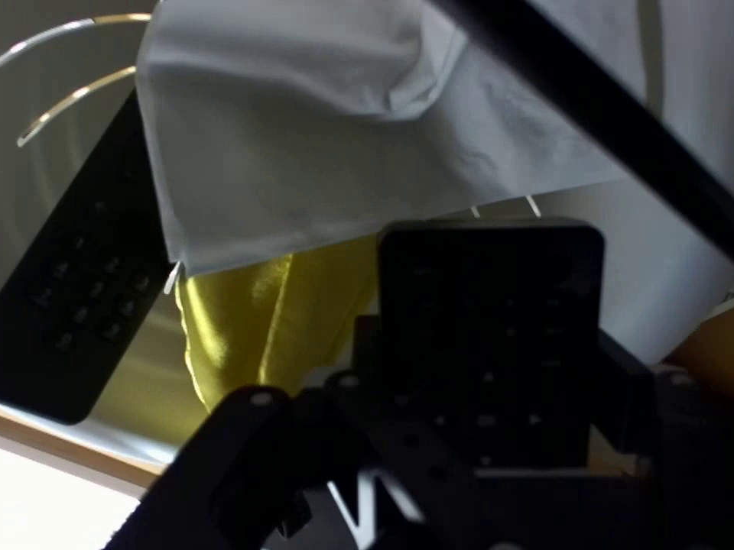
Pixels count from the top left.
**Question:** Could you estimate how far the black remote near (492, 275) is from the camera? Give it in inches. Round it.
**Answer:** Somewhere near 5 in.

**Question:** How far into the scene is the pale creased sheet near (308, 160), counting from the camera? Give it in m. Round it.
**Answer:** I'd say 0.18 m.

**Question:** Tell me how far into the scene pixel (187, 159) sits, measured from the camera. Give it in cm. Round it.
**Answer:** I'd say 16 cm.

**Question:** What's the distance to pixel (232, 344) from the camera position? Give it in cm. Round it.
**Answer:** 20 cm or so.

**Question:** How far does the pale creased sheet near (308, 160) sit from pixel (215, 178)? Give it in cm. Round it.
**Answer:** They're about 3 cm apart.

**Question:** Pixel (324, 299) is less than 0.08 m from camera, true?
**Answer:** No.

